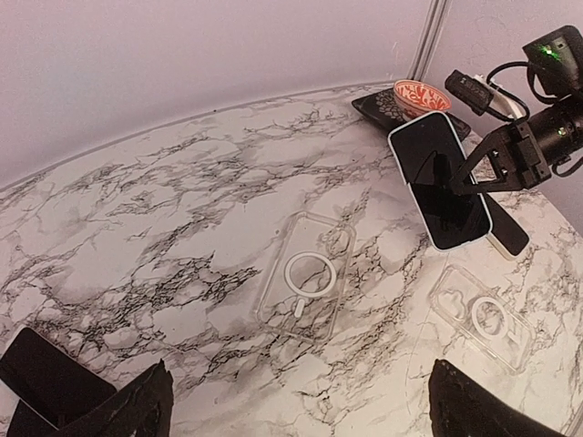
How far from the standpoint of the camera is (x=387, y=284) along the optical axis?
33.1 centimetres

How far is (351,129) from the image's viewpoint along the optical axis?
20.22 inches

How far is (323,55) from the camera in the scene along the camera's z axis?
56.9 centimetres

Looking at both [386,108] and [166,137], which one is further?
[386,108]

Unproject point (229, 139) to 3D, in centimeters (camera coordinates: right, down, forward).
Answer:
(-10.7, -13.4, 46.4)

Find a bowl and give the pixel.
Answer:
(416, 95)

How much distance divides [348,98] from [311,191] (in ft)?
0.952

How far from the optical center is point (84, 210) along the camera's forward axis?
0.351 m

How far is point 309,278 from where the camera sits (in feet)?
1.075

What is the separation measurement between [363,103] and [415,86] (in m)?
0.121

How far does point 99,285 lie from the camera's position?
291 millimetres

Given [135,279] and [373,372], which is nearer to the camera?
[373,372]

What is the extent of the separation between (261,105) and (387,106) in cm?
25.0

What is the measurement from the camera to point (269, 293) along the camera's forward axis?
312mm

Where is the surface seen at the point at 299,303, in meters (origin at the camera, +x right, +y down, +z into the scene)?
(0.002, 0.080, 0.307)

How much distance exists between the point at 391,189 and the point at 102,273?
39.4 centimetres

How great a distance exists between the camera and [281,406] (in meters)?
0.242

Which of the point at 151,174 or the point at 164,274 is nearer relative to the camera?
the point at 164,274
